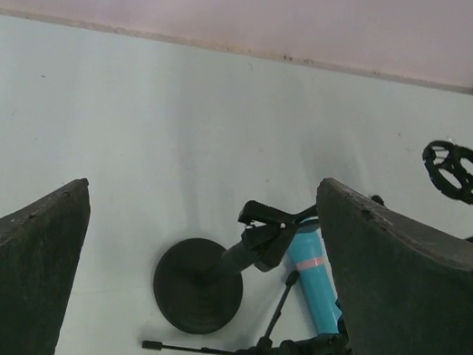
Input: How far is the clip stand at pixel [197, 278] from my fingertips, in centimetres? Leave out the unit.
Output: 34.3
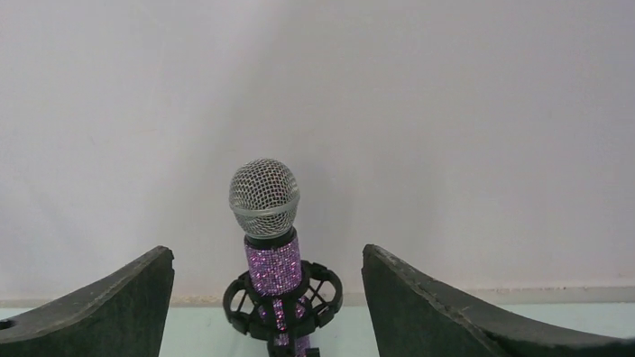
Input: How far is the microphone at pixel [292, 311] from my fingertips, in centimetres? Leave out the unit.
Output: 15.1
